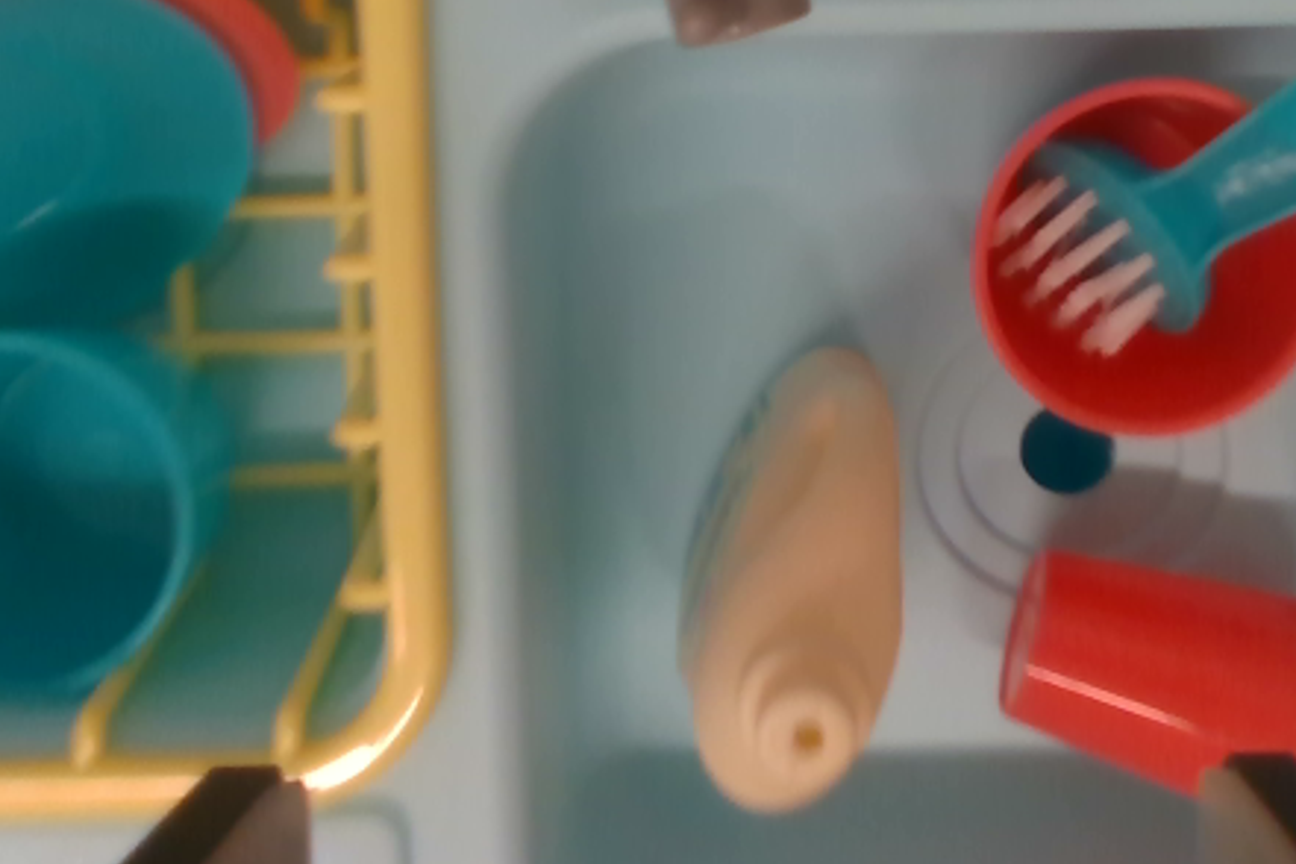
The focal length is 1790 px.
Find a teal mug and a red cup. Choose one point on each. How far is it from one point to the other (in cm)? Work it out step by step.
Teal mug: pixel (19, 492), depth ≈ 32.3 cm
Red cup: pixel (1162, 674), depth ≈ 31.1 cm
Difference across the image ≈ 20.4 cm
Depth difference = 32.3 - 31.1 = 1.2 cm
Distance = sqrt(difference across the image^2 + depth difference^2) = sqrt(20.4^2 + 1.2^2) = 20.4 cm
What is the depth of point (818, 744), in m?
0.243
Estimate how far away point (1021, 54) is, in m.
0.322
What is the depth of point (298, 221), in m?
0.327
